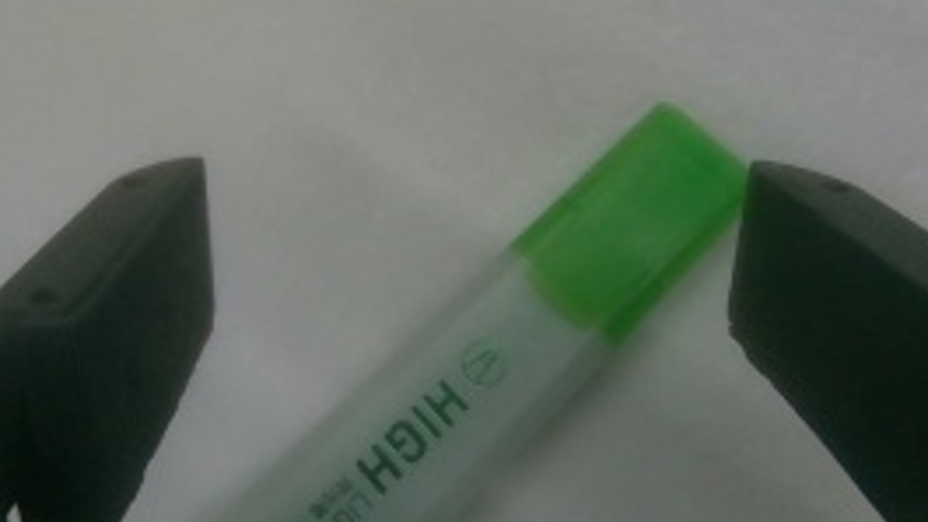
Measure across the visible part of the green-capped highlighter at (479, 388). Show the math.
Actual size ≈ 2.2 cm
Opposite edges: (426, 331), (524, 436)
Size in the image = √((524 - 426)² + (436 - 331)²) = 144 px
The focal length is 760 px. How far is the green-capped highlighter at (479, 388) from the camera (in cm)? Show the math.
Depth = focal length × actual size / size in the image = 760 × 2.2 / 144 = 11.6 cm
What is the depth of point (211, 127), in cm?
15.1
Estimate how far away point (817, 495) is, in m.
0.125
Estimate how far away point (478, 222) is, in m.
0.143
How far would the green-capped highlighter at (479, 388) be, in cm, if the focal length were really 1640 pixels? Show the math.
Depth = focal length × actual size / size in the image = 1640 × 2.2 / 144 = 25.1 cm
